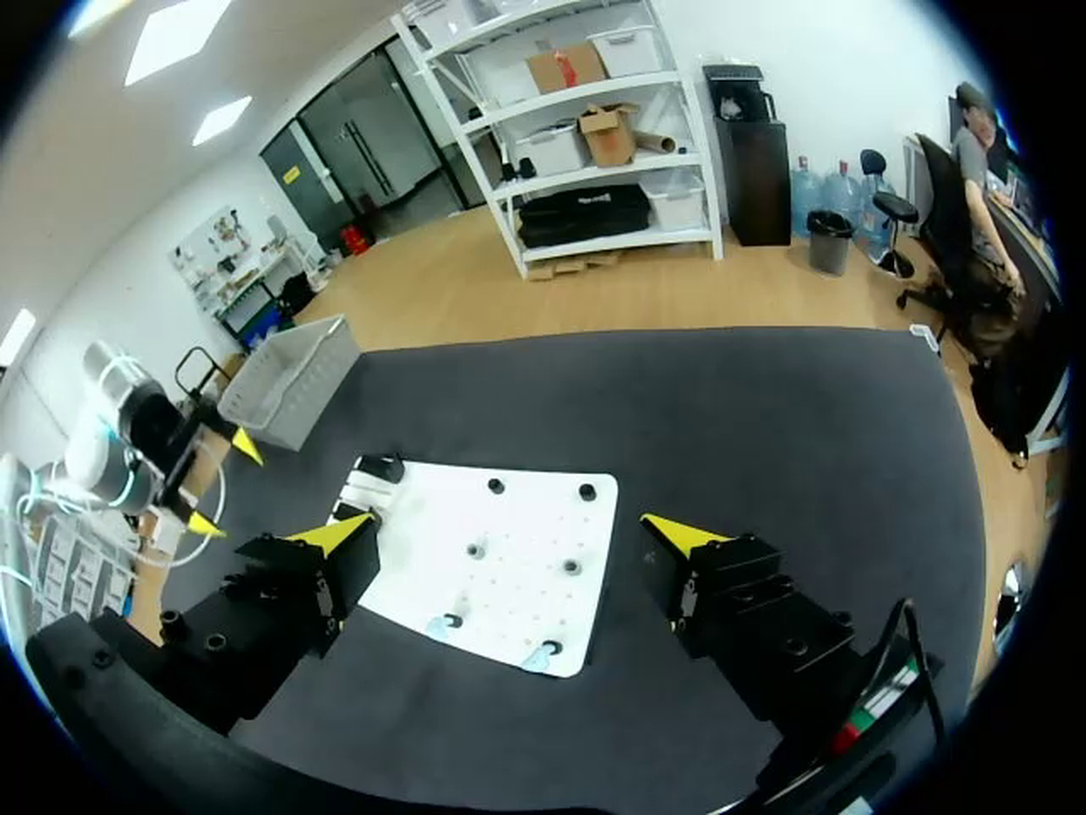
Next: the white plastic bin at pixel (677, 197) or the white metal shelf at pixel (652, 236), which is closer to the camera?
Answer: The white plastic bin.
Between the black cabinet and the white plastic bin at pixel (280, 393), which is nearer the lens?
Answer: The white plastic bin.
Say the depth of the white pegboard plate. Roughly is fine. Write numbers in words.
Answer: Two hundred fifty-eight millimetres.
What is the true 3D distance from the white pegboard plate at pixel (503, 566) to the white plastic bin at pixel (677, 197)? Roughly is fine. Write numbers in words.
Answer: One thousand eight hundred fourteen millimetres.
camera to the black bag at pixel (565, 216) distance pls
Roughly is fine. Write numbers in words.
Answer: One thousand seven hundred ninety-two millimetres.
